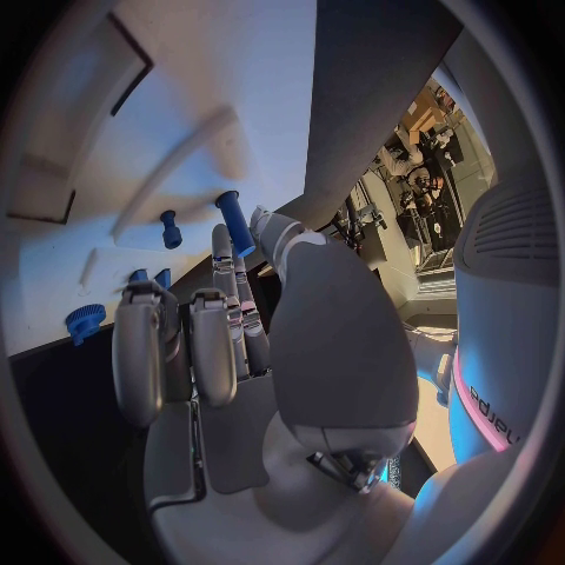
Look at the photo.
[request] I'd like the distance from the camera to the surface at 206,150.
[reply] 2.8 inches
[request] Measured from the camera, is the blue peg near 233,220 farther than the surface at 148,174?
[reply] yes
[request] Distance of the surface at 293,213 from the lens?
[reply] 11.3 inches
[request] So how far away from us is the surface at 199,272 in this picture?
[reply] 10.7 inches
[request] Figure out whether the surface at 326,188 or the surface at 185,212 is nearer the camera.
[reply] the surface at 185,212
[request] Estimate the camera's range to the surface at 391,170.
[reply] 67.4 inches
